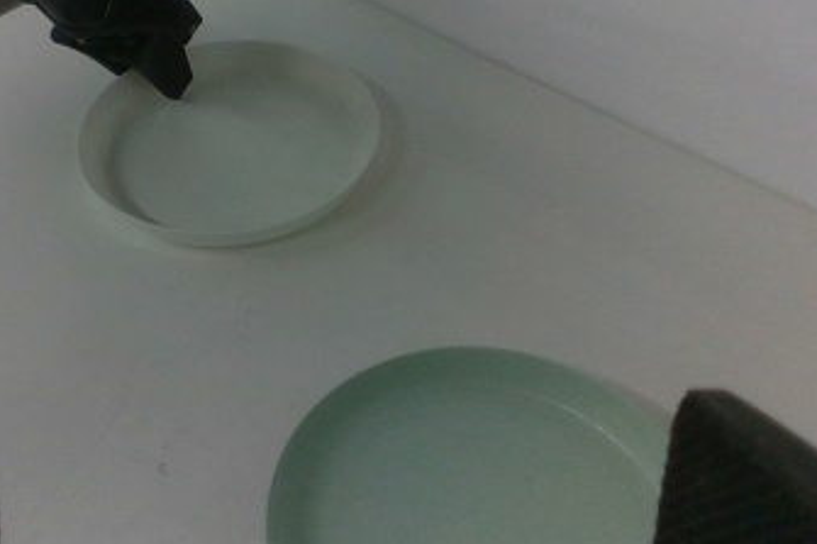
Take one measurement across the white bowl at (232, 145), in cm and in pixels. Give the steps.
Actual size ≈ 18.7 cm
Opposite edges: (79, 143), (386, 143)
Size in the image = 386 - 79 = 307 px
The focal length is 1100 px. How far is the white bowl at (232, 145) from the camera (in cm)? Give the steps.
Depth = focal length × actual size / size in the image = 1100 × 18.7 / 307 = 67.0 cm
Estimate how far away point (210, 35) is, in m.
0.779
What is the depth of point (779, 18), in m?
0.569
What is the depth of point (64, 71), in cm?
75.1
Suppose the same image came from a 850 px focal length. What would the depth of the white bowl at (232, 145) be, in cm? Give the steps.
Depth = focal length × actual size / size in the image = 850 × 18.7 / 307 = 51.8 cm
